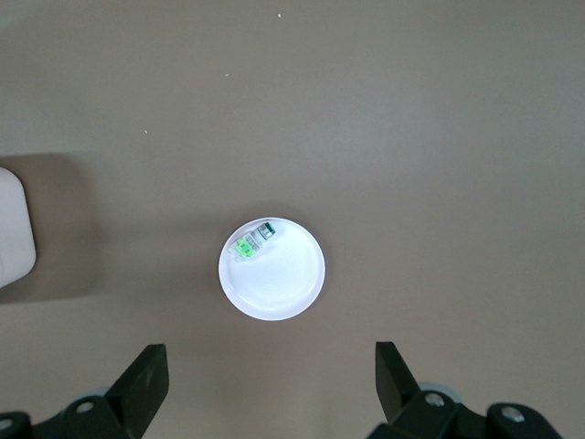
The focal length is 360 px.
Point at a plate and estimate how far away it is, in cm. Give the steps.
Position in the image: (279, 283)
Edges: (218, 269), (324, 269)
Span in pixels = 324 - 218 = 106 px
Real span: about 18.5 cm
Distance = focal length * real span / span in pixels = 360 * 18.5 / 106 = 62.8 cm
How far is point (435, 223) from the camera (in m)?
0.62
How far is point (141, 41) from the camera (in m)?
0.58
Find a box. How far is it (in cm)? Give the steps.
Position in the image: (14, 229)
Edges: (18, 179), (18, 279)
Span in pixels = 279 - 179 = 100 px
Real span: about 16.7 cm
Distance = focal length * real span / span in pixels = 360 * 16.7 / 100 = 60.1 cm
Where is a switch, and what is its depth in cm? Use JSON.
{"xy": [246, 244], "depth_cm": 59.7}
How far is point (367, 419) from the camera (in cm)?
67.6
